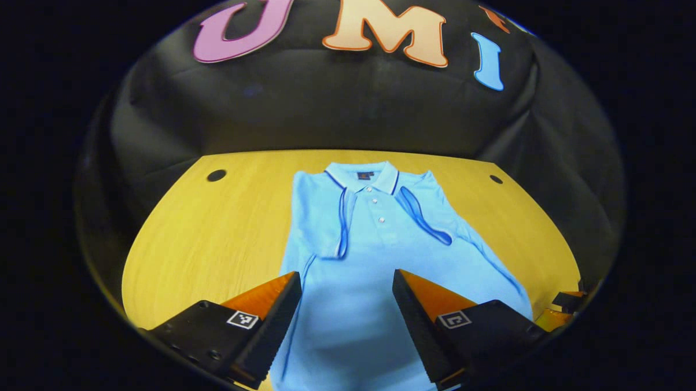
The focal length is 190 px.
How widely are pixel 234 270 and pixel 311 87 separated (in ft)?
1.472

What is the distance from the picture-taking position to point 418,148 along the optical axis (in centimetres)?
51.5

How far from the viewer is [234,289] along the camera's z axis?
0.169 m

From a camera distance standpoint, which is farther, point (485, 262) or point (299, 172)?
point (299, 172)

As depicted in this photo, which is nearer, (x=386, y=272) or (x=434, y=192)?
(x=386, y=272)

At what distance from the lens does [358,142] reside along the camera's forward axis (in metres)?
0.490

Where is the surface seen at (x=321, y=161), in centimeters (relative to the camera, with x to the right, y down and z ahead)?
(-6.1, -9.1, 42.7)

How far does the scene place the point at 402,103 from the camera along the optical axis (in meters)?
0.417

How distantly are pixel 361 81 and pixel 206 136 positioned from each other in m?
0.464

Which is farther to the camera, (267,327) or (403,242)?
(403,242)

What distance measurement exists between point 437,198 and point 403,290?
0.889ft

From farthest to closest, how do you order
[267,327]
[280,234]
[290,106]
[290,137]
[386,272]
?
[290,137], [290,106], [280,234], [386,272], [267,327]

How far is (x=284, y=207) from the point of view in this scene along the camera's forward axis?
0.294 meters

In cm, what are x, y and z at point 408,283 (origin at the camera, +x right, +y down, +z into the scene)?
(4.3, 7.1, 11.3)

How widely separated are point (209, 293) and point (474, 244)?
400 mm

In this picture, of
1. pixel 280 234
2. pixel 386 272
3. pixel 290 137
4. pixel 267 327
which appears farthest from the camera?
pixel 290 137

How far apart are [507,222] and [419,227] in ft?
0.808

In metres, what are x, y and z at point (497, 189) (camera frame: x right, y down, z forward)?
(0.431, -0.024, 0.405)

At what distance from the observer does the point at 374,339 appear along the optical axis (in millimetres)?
136

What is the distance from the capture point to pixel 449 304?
0.078 metres

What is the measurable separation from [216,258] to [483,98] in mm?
799

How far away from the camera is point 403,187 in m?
0.333

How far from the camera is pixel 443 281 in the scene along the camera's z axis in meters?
0.194
